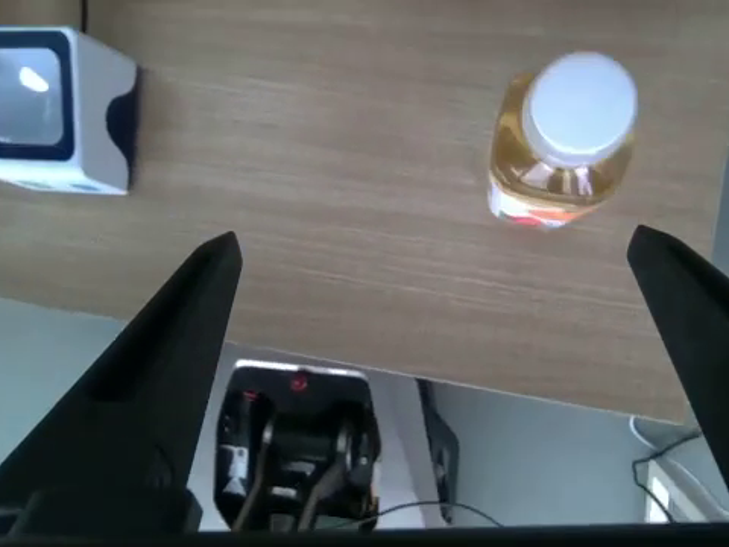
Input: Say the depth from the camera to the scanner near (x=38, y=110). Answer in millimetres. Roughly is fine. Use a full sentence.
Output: The image puts the scanner near (x=38, y=110) at a depth of 371 mm.
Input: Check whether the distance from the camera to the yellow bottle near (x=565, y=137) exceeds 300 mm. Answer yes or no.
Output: No.
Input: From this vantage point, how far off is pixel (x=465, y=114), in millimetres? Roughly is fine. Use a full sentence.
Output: Pixel (x=465, y=114) is at a depth of 362 mm.
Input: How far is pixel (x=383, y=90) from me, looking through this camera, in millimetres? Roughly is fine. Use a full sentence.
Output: Pixel (x=383, y=90) lies at roughly 376 mm from the camera.
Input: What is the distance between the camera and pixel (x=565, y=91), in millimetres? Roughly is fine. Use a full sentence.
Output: Relative to the camera, pixel (x=565, y=91) sits at a depth of 197 mm.
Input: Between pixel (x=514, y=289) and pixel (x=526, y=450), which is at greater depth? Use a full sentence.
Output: Depth comparison of pixel (x=514, y=289) and pixel (x=526, y=450): the farther is pixel (x=526, y=450).
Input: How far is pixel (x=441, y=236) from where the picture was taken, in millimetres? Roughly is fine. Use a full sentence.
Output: The depth at pixel (x=441, y=236) is 369 mm.
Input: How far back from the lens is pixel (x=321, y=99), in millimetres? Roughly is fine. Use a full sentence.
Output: The depth of pixel (x=321, y=99) is 387 mm.
